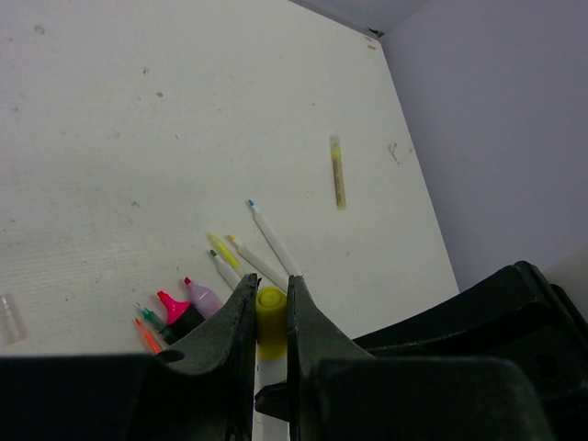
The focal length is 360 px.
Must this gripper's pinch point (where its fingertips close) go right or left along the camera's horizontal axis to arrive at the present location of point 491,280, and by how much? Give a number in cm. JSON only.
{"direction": "right", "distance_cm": 9.0}

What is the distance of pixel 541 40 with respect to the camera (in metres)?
0.61

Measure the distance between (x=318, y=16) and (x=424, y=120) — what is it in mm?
314

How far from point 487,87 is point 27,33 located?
71.0cm

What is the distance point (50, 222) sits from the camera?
0.28 metres

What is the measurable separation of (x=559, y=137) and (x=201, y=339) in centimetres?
72.8

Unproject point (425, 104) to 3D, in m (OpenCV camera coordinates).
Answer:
(0.272, -0.256, 0.767)

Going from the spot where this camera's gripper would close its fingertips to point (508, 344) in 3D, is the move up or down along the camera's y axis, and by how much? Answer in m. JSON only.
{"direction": "down", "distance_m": 0.024}

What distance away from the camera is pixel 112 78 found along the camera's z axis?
0.34 metres

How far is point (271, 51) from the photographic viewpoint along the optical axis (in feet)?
1.68

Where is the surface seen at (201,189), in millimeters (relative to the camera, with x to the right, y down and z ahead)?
(-102, -35, 373)

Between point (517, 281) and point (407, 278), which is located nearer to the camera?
point (517, 281)

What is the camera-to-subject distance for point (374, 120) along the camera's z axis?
65.6cm

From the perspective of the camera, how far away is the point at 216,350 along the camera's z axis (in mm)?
77

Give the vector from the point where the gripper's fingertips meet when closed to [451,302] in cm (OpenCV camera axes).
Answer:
(7.6, 1.1, 1.0)

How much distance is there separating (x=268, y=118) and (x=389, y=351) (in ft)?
1.24

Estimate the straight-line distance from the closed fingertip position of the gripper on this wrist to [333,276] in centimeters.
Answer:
33.1

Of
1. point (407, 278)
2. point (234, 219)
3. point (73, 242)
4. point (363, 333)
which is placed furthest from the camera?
point (407, 278)

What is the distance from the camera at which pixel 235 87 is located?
44.5 centimetres

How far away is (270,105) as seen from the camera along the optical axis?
1.574ft

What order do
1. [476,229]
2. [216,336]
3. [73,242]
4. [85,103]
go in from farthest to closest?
[476,229] > [85,103] > [73,242] > [216,336]

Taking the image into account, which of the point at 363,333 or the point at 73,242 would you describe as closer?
the point at 73,242

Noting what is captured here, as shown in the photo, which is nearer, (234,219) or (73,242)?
(73,242)

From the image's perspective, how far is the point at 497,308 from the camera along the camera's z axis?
0.14 m

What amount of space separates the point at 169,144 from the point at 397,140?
0.47 m

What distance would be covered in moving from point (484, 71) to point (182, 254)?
0.66 meters

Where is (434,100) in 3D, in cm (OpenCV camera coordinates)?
(28.5, -26.0, 75.5)
